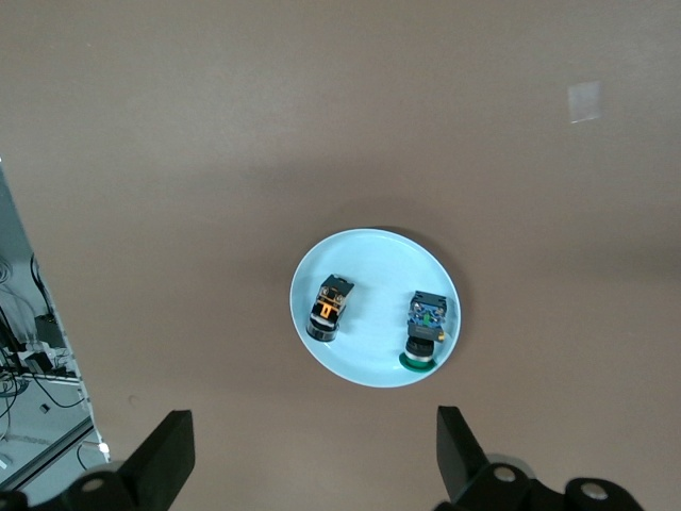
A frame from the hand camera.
Operator: Depth estimate for the green-capped switch located at column 425, row 329, please. (Unit: millimeters) A rough figure will do.
Robot: 413
Operator: Pixel column 397, row 59: more than 600 mm from the lens or not? Return a boolean.
Robot: False
Operator: How much distance lies between the orange switch located at column 328, row 308 and the green-capped switch located at column 425, row 329, point to point (millimeters)? A rough figure will do.
Robot: 101
Operator: How far into the scene is pixel column 184, row 94, counting from the camera (millimeters)? A rough figure will do.
Robot: 438
Operator: For this image, determine the depth of the orange switch located at column 328, row 308. (Unit: millimeters) A rough figure will do.
Robot: 430
Operator: So is pixel column 444, row 98 further from the camera than 200 mm, would you say? Return a boolean.
Robot: True
